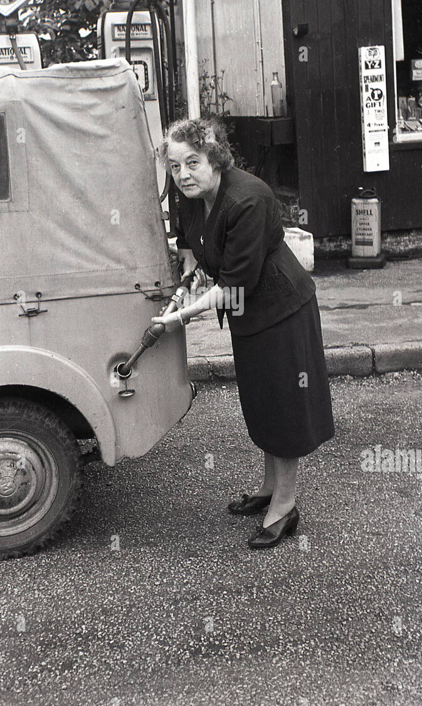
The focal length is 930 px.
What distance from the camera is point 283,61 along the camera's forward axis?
10.4 meters

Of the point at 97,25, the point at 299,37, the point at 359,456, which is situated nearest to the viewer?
the point at 359,456

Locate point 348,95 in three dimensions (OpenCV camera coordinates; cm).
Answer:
(151, -284, 1017)

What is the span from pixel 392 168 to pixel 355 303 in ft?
8.72

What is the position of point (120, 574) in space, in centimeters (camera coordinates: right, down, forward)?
(-39, 95, 400)

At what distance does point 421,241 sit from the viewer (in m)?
10.6

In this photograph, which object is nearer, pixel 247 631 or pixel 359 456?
pixel 247 631

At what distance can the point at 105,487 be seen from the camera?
4950 mm

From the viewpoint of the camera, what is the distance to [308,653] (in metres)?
3.35

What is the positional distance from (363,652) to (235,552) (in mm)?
952

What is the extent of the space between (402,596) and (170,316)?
1.46 meters

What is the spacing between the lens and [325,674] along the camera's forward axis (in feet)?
10.5

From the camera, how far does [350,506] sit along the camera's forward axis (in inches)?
182

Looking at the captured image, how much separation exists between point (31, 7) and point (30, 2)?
0.24 feet

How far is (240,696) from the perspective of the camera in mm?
3104

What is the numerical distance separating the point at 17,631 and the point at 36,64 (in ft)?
28.3

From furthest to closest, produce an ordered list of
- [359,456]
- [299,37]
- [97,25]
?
[97,25] > [299,37] > [359,456]

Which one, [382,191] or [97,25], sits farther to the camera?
[97,25]

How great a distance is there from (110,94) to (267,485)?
6.55 feet

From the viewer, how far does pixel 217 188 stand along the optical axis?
3.96 meters

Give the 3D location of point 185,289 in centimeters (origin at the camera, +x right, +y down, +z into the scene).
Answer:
(-12, -28, 418)

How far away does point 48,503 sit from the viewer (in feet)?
13.5

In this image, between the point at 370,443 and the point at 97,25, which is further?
the point at 97,25
